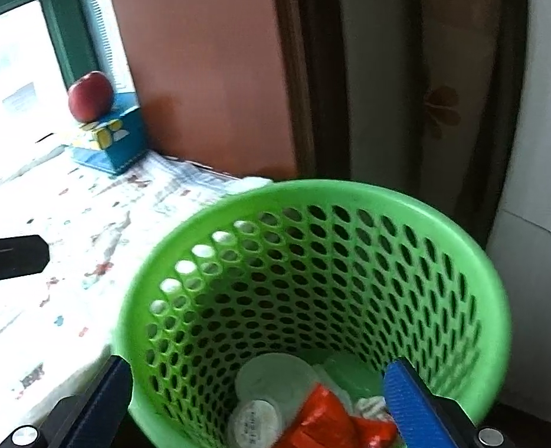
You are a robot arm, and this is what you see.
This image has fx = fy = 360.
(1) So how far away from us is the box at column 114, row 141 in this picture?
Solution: 20.5 inches
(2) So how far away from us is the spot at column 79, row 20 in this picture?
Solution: 28.7 inches
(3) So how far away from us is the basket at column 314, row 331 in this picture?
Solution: 16.8 inches
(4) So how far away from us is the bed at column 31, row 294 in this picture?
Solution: 13.8 inches
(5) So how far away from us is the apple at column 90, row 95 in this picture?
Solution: 20.6 inches
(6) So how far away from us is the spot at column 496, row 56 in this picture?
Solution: 17.6 inches
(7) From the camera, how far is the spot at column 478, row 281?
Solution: 9.0 inches
